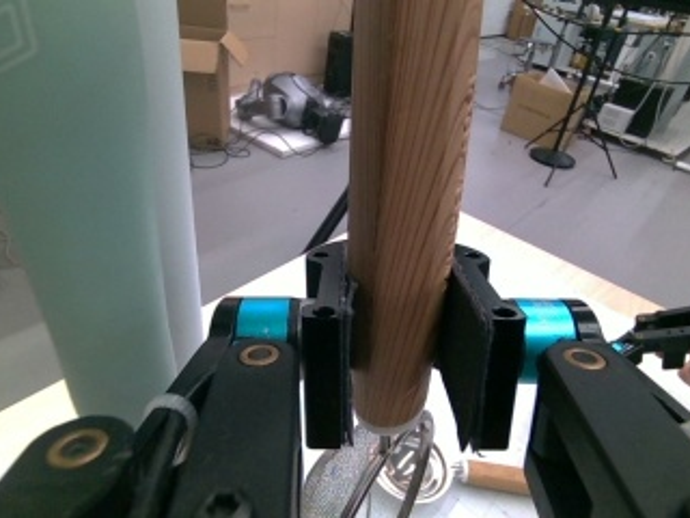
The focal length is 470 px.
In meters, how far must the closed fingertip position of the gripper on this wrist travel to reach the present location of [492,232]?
0.729

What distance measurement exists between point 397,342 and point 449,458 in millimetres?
391

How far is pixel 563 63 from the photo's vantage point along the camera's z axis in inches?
136.04

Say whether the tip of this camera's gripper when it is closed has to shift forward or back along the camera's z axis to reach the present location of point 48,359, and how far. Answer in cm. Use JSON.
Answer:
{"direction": "forward", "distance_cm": 109.3}

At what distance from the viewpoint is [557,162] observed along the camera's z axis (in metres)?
2.701

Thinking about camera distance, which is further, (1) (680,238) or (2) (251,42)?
(2) (251,42)

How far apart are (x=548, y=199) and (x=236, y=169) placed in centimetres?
154.7

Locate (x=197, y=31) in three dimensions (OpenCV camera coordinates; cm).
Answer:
(-70.0, -108.0, 219.8)

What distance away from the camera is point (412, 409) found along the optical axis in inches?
4.06

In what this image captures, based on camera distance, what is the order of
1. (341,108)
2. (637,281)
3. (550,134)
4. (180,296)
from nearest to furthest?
1. (180,296)
2. (637,281)
3. (341,108)
4. (550,134)

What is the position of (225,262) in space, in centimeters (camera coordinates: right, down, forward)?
(-41.4, 1.1, 162.1)

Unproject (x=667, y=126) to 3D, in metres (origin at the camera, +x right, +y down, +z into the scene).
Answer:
(2.293, -0.944, 3.282)

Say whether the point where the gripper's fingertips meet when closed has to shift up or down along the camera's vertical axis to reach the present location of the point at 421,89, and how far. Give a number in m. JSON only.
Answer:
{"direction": "up", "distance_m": 0.033}

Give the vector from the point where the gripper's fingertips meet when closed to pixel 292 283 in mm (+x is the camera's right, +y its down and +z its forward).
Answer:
(-81, 27, 508)

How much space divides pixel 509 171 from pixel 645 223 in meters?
0.708

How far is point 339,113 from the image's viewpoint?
2.487 m

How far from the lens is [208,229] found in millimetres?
1772

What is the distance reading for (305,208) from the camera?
1.990 m

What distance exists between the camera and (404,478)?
398 millimetres

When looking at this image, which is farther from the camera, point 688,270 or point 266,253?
point 688,270

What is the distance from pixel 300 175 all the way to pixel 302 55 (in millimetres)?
1284

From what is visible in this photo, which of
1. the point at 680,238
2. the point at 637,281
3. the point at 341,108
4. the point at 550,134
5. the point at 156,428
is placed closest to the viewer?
the point at 156,428

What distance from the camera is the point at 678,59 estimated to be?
298.2 centimetres

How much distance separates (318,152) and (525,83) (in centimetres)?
146.0

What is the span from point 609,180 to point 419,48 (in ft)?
9.856

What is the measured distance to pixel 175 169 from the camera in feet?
0.383
